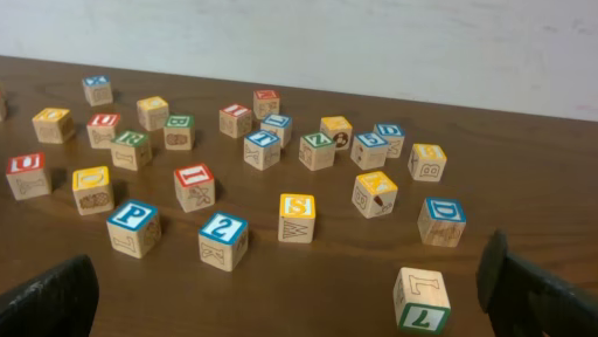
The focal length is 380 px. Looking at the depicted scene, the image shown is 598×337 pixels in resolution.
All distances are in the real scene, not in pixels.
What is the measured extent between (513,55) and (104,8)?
628 mm

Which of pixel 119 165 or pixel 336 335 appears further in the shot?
pixel 119 165

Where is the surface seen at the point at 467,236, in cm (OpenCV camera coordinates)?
(15.6, 6.3, 35.9)

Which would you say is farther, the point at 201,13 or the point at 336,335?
the point at 201,13

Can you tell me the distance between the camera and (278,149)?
0.42 meters

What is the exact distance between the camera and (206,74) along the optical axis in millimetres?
618

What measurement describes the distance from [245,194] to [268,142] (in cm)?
6.3

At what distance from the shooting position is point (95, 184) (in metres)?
0.33

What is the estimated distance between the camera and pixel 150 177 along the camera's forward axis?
391mm

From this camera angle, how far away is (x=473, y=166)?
1.509 feet

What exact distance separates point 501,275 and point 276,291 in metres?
0.22

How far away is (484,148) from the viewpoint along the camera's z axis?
19.67 inches

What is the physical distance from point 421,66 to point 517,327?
1.784 ft

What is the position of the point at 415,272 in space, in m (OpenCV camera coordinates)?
(0.084, 0.075, 0.281)

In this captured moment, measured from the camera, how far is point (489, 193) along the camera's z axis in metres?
0.42

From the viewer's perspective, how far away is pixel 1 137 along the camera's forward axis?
42.8 cm

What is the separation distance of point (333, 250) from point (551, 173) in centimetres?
31.0

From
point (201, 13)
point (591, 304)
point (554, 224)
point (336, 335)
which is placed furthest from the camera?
point (201, 13)

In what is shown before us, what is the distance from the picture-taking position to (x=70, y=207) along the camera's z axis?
0.34 meters

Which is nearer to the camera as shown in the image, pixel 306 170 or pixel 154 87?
pixel 306 170

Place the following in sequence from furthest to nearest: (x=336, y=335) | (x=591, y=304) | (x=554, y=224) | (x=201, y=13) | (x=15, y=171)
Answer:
(x=201, y=13) → (x=554, y=224) → (x=15, y=171) → (x=336, y=335) → (x=591, y=304)

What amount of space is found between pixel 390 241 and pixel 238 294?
14.3cm

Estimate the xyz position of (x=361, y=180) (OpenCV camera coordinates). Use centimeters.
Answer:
(5.9, 1.1, 36.4)
